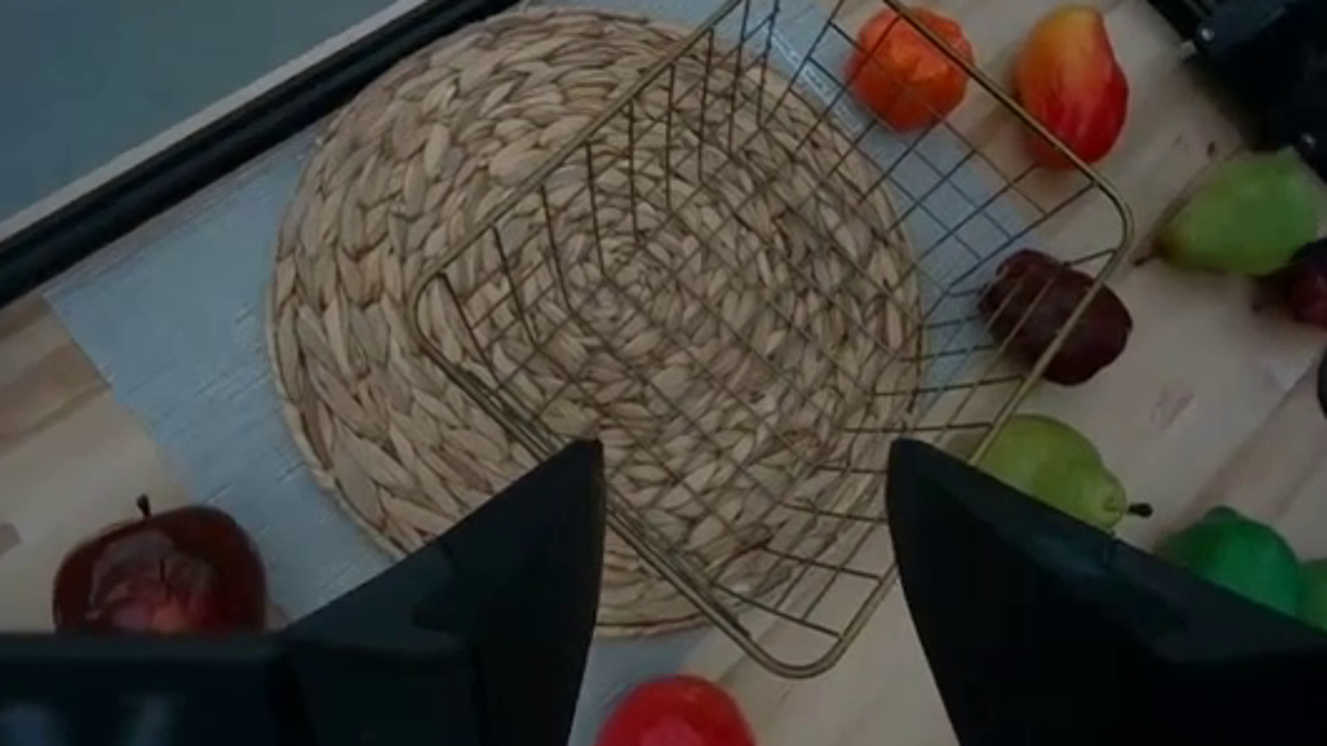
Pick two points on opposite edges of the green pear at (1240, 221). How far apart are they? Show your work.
Physical size ≈ 7.6 cm
Edges: (1240, 158), (1240, 274)
Apparent size = 274 - 158 = 116 px
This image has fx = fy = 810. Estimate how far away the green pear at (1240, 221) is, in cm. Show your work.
Distance from the camera = focal length * physical size / apparent size = 810 * 7.6 / 116 = 53.1 cm
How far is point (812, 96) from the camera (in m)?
0.538
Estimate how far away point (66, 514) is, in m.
0.390
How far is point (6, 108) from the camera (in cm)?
121.6
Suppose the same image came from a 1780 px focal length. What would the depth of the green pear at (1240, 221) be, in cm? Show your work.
Distance from the camera = focal length * physical size / apparent size = 1780 * 7.6 / 116 = 116.6 cm
